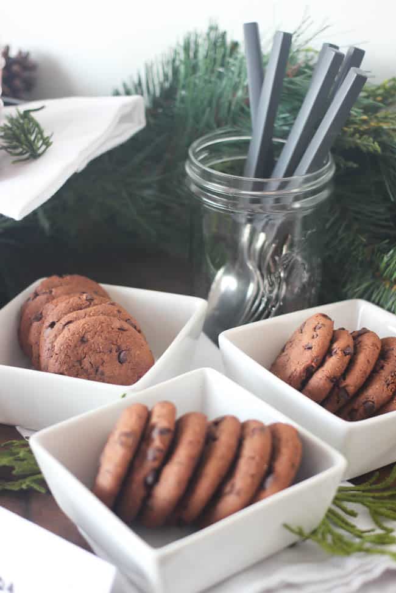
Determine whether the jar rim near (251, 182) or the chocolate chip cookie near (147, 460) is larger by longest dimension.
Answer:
The jar rim
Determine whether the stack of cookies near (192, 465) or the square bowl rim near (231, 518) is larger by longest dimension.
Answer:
The square bowl rim
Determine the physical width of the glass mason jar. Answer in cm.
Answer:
8.1 cm
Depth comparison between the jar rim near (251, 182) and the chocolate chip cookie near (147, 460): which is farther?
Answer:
The jar rim
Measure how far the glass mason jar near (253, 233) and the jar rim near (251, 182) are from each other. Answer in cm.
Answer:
3.5 cm
